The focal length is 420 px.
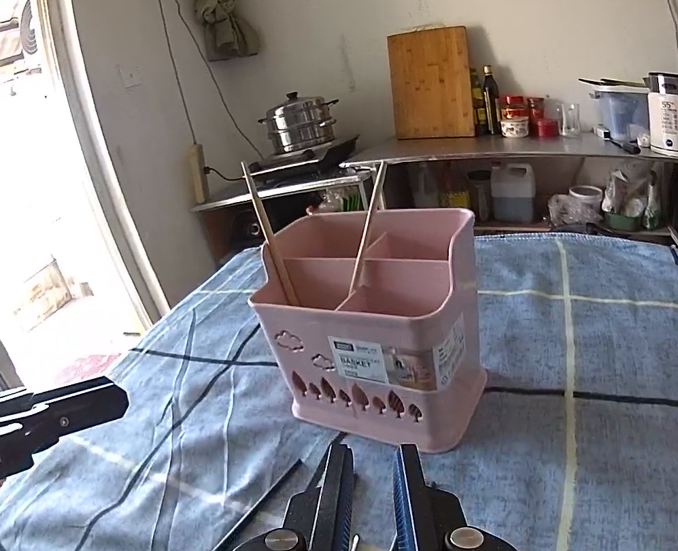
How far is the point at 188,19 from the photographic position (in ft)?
4.76

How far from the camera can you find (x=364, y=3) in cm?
142.5

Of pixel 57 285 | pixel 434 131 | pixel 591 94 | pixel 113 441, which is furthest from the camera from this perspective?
pixel 57 285

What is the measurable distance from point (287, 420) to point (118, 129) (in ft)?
4.43

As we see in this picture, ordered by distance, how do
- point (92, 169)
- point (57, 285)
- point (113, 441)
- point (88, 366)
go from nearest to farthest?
point (113, 441)
point (92, 169)
point (88, 366)
point (57, 285)

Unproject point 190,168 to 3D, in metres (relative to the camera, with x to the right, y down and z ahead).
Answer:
(-0.575, -0.434, 1.534)

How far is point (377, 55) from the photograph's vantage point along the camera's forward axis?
1513 millimetres

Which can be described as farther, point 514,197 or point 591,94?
point 514,197

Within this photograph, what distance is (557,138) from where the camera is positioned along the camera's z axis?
1217 millimetres

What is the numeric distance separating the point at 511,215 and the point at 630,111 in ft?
1.96

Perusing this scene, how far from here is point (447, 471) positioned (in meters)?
0.24

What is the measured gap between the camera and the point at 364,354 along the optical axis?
0.26 meters

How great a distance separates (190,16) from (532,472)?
191.1 centimetres

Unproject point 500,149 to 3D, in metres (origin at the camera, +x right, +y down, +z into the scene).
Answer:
(0.461, -0.385, 1.132)

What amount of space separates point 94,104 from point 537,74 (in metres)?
1.53

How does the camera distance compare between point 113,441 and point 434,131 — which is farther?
point 434,131

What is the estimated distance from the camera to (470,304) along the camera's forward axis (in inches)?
10.61

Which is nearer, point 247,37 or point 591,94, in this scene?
point 591,94

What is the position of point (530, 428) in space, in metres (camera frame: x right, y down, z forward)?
(0.133, 0.103, 0.255)

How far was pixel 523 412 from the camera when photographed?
0.27m

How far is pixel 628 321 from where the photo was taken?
0.33 m

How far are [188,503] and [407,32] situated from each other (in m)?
1.62

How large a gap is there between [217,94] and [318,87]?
0.43 m
